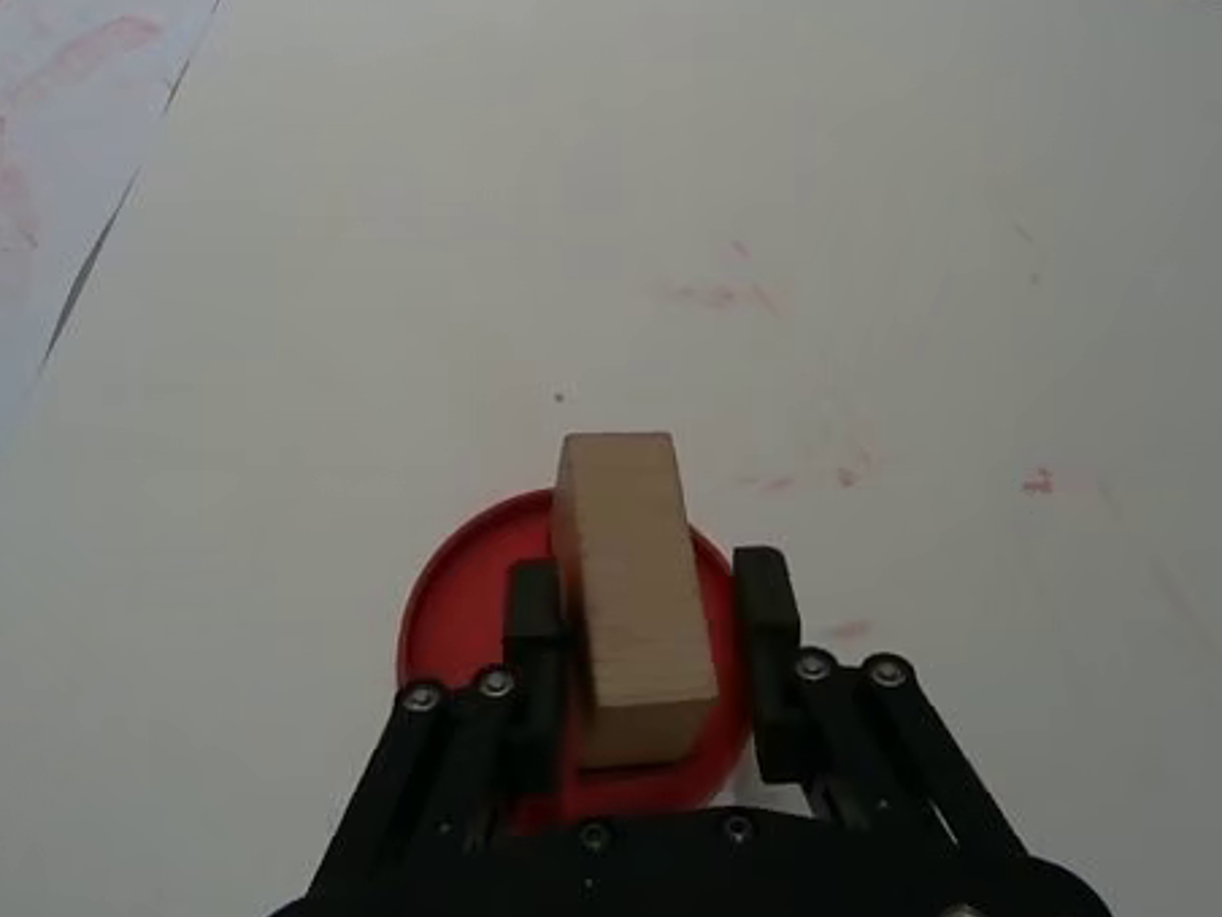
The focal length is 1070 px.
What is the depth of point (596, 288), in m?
0.249
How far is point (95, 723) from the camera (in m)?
0.174
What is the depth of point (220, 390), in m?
0.217
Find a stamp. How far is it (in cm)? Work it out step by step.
Location: (628, 599)
Opposite edges: (616, 435), (652, 763)
Apparent span = √((652 - 616)² + (763 - 435)²) = 330 px
Physical span ≈ 5.2 cm
Distance = focal length · physical span / apparent span = 1070 · 5.2 / 330 = 16.9 cm
